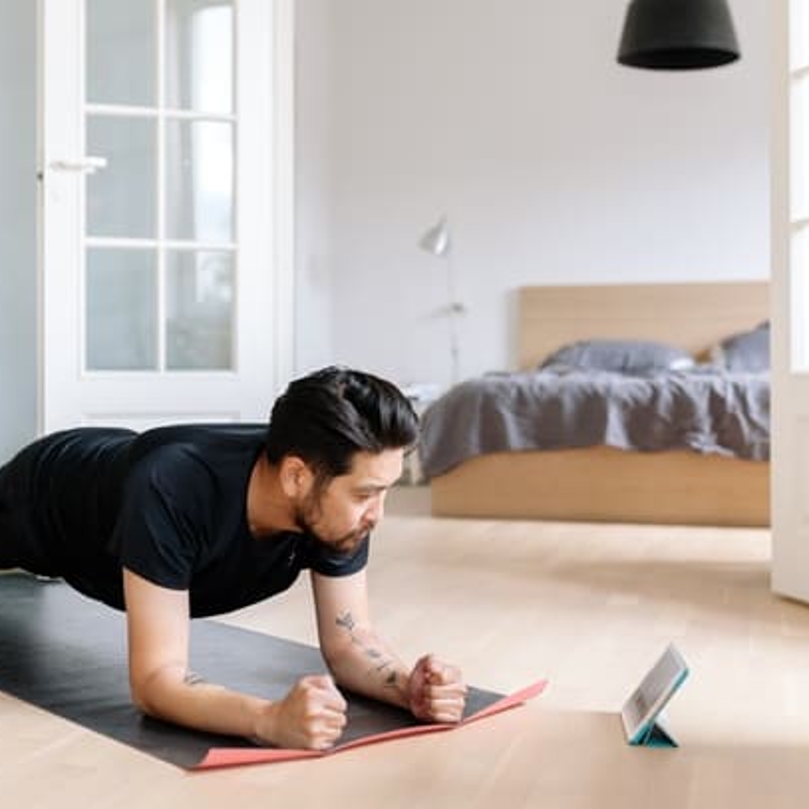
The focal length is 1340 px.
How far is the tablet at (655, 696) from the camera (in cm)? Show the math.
Endpoints: (669, 645), (652, 747)
Real size ~ 15.3 cm
Size in pixels = sqrt((669 - 652)**2 + (747 - 645)**2) = 103 px
Distance from the camera = focal length * real size / size in pixels = 1340 * 15.3 / 103 = 199.0 cm
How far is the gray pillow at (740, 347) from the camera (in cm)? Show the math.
Endpoints: (710, 354), (771, 354)
Real size ~ 31.4 cm
Size in pixels = 771 - 710 = 61 px
Distance from the camera = focal length * real size / size in pixels = 1340 * 31.4 / 61 = 689.8 cm
